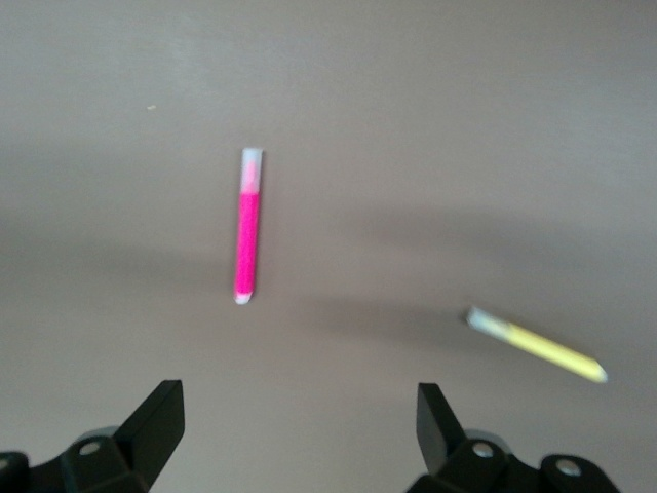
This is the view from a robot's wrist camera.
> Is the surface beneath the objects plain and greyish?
Yes, it is.
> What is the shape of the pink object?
It is long, slender and straight, like a tube.
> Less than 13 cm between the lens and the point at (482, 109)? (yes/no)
no
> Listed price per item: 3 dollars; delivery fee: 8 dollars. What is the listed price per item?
3 dollars
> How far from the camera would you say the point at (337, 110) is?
approximately 32.0 cm
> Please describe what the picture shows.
Two slender sticks, one pink and one yellow, each with a pale section at one end, lie on a plain grey surface, with two black gripper fingers visible at the bottom.
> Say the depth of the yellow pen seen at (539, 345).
approximately 35.5 cm
